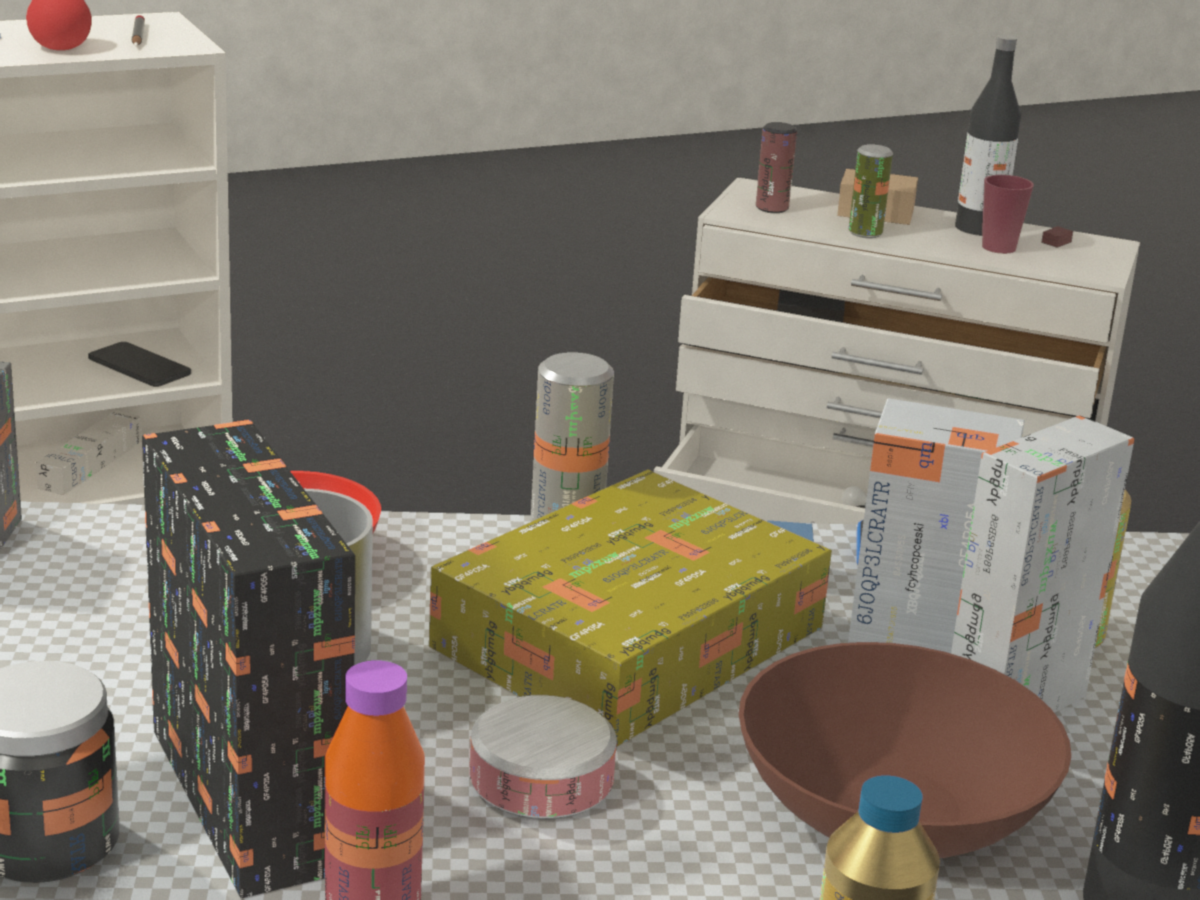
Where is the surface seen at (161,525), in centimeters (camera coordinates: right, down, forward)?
(-24.3, 4.2, 113.6)

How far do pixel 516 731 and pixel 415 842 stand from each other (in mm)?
163

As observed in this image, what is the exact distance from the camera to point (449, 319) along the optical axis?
388.1 centimetres

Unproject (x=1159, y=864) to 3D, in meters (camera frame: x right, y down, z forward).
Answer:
(0.295, 0.219, 1.083)

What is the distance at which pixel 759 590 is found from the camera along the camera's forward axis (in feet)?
4.308

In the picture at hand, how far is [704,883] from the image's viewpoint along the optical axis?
113.2 centimetres

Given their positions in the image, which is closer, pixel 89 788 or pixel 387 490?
pixel 89 788

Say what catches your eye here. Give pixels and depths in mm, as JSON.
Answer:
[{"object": "box", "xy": [629, 600], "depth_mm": 1288}]

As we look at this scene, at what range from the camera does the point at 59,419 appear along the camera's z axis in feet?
9.589

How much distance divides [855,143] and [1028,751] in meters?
4.011

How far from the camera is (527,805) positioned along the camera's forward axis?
1168mm

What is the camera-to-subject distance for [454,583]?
130.3 cm

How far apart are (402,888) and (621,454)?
92.86 inches

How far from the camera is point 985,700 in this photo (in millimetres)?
1245

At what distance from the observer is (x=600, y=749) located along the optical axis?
118.2cm

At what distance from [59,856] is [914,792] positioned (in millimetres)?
450

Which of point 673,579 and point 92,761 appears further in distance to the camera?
point 673,579
